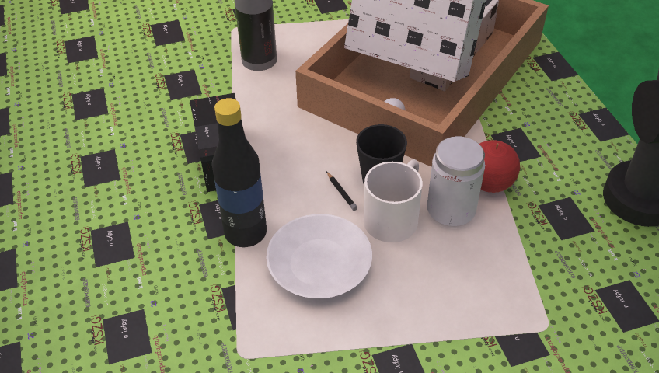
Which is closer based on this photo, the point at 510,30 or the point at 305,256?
the point at 305,256

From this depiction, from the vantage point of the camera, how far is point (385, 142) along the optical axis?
111.7cm

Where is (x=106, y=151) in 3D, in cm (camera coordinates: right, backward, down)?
(-34.7, -118.6, -5.5)

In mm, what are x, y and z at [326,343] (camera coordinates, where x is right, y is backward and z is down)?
(-3, -950, 195)

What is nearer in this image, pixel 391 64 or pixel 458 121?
pixel 458 121

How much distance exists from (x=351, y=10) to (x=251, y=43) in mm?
179

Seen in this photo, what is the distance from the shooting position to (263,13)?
48.58 inches

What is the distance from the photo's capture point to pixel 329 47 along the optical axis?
1.23m

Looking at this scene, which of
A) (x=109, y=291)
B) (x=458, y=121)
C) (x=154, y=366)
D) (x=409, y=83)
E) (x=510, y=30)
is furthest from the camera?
(x=510, y=30)

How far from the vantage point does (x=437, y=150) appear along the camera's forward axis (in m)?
1.01

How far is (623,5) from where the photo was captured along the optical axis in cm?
262.8

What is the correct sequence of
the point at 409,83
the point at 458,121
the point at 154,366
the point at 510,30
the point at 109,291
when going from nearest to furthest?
the point at 154,366 → the point at 109,291 → the point at 458,121 → the point at 409,83 → the point at 510,30

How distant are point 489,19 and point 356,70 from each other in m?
0.25

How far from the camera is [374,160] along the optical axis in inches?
41.60

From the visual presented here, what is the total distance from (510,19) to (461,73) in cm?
24.6

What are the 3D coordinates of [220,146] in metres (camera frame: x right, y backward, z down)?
(-0.134, -0.939, -0.049)

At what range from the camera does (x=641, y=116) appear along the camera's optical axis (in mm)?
986

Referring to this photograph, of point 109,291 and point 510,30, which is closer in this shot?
point 109,291

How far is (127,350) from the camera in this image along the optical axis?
0.95 m

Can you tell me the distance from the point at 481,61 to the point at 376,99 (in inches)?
10.78

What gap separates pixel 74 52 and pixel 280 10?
1.250 feet

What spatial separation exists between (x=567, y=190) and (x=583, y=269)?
14.2 cm

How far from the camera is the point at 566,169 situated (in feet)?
3.76
